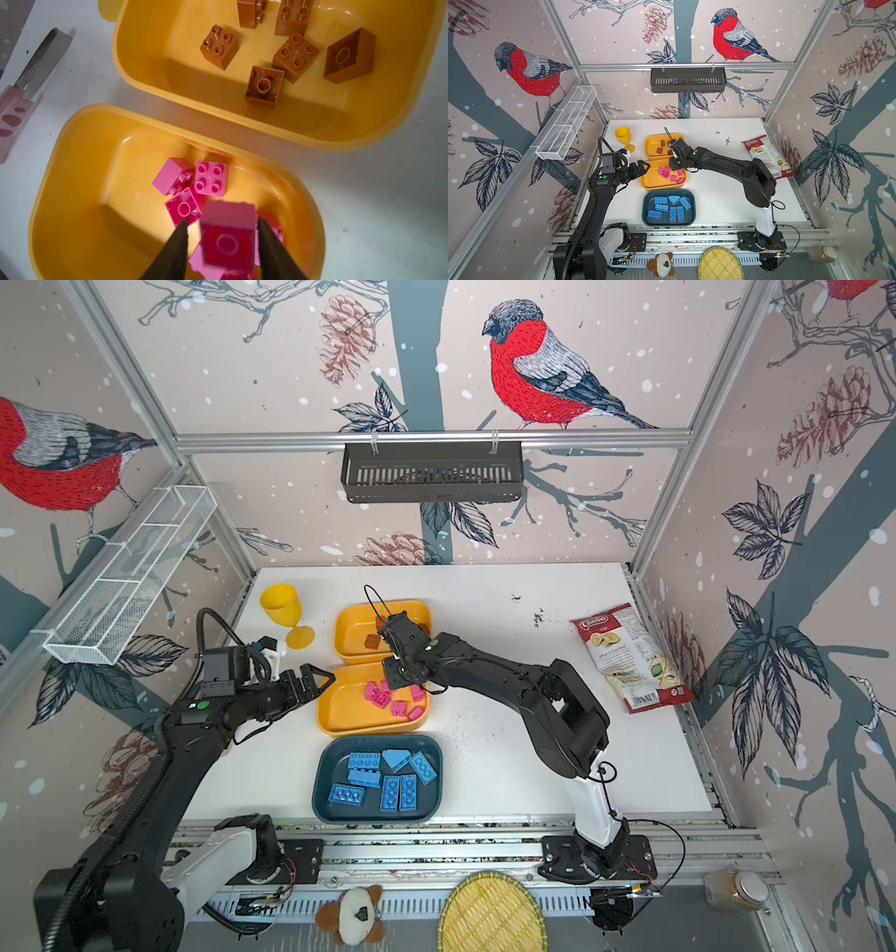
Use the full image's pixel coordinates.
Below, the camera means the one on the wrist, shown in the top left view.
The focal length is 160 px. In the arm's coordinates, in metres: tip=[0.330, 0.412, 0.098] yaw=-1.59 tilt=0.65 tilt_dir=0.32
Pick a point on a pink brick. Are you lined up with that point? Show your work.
Pink brick: pixel (228, 237)
Going straight down, the gripper lands at: (223, 228)
Error right in the picture ≈ 0.005 m
Error up in the picture ≈ -0.001 m
Picture right, in the arm's axes = (cos(yaw), sin(yaw)) = (cos(-1.59), sin(-1.59)) = (-0.019, -1.000)
Picture up, in the arm's axes = (-sin(yaw), cos(yaw)) = (1.000, -0.019)
Move = error right × picture right + error up × picture up = 0.005 × (-0.019, -1.000) + (-0.001) × (1.000, -0.019) = (-0.001, -0.005) m
Goal = tip + move = (0.330, 0.412) + (-0.001, -0.005) = (0.329, 0.407) m
Length of the move = √((-0.001)² + (-0.005)²) = 0.005 m
Lined up (within 0.02 m)? 0.005 < 0.02, so yes
